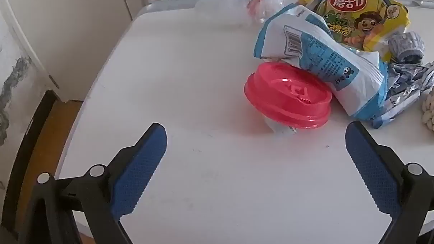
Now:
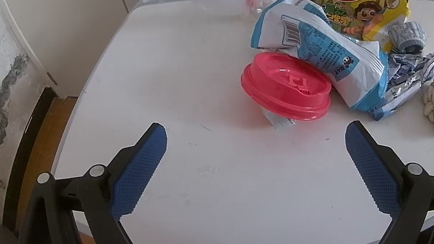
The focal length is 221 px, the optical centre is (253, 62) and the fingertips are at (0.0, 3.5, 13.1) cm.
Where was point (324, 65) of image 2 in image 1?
[325, 75]
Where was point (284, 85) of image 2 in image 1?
[285, 95]
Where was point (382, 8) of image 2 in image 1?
[383, 18]
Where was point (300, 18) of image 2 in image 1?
[302, 29]
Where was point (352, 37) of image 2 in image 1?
[353, 47]
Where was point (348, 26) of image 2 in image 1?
[349, 35]
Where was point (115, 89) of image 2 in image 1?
[120, 95]
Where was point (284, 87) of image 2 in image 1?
[285, 96]
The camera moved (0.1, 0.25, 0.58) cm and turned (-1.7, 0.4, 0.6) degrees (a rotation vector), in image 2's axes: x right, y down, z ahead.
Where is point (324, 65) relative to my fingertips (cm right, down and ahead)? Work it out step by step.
In image 1: (325, 75)
Lens distortion: small
Without the rotation = (325, 75) rotated by (1.7, -0.4, -0.6) degrees = (323, 68)
Shift in y = 68 - 65 = 3 px, too small to triangulate
Depth ≈ 19.2 cm
Right of the camera ≈ 6.4 cm
Down from the camera ≈ 0.3 cm
From the fingertips = (right, down, depth) - fingertips = (6.4, 0.3, 19.2) - (0.0, 3.5, 13.1) = (6.4, -3.2, 6.1) cm
Would the fingertips close on that exact spot? no
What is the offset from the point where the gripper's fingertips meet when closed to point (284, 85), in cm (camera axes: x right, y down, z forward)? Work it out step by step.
In image 1: (285, 95)
Lens distortion: small
Without the rotation = (285, 95) rotated by (1.7, -0.4, -0.6) degrees = (284, 88)
Shift in y = 88 - 85 = 3 px, too small to triangulate
Depth ≈ 16.7 cm
Right of the camera = (x - centre x) * depth / focal length = (284 - 253) * 16.7 / 221 = 2.3 cm
Down from the camera = (y - centre y) * depth / focal length = (85 - 62) * 16.7 / 221 = 1.7 cm
From the fingertips = (right, down, depth) - fingertips = (2.3, 1.7, 16.7) - (0.0, 3.5, 13.1) = (2.3, -1.8, 3.6) cm
Would the fingertips close on that exact spot? no
